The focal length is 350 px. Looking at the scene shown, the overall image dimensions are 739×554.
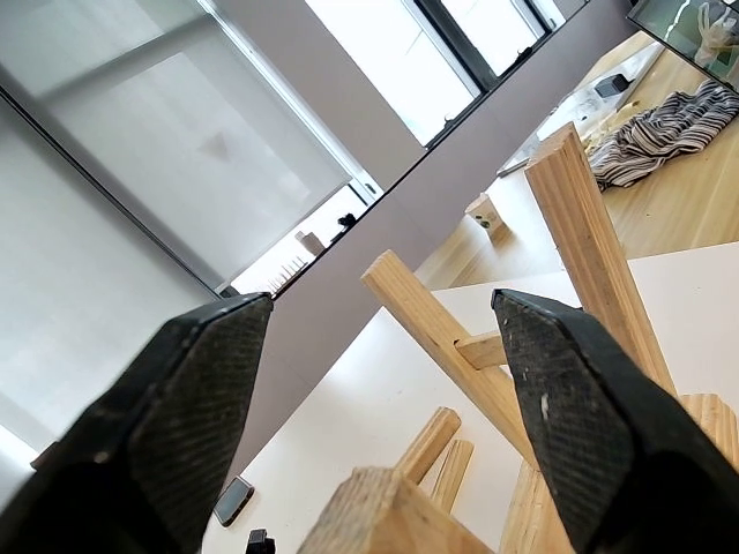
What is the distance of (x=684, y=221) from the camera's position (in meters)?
0.438

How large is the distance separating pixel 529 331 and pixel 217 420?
0.231 feet

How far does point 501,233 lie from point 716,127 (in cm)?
40.0

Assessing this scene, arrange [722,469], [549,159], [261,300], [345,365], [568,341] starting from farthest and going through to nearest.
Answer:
[345,365], [549,159], [261,300], [568,341], [722,469]

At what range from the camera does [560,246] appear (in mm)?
172

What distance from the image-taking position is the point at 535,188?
163 mm

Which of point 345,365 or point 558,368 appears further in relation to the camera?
point 345,365

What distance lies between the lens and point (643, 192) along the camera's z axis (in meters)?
0.551

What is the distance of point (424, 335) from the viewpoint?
27.1cm

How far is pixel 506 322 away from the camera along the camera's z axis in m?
0.095

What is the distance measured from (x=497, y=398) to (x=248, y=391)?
234mm

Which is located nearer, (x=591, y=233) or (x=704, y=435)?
(x=704, y=435)

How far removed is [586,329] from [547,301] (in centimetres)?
1.7

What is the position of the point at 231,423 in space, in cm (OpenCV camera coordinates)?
(-3.2, 3.0, 7.7)

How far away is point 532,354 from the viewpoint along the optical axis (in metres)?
0.080

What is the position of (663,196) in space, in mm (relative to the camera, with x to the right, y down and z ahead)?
(412, -131, 507)

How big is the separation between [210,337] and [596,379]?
0.230 feet

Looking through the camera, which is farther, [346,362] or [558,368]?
[346,362]

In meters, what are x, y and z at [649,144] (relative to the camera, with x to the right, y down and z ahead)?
(0.457, -0.240, 0.590)

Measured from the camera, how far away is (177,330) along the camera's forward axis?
67 mm

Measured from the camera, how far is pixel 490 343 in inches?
9.85

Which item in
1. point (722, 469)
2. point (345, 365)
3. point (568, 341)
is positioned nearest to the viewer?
point (722, 469)

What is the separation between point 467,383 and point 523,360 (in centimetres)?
19.9
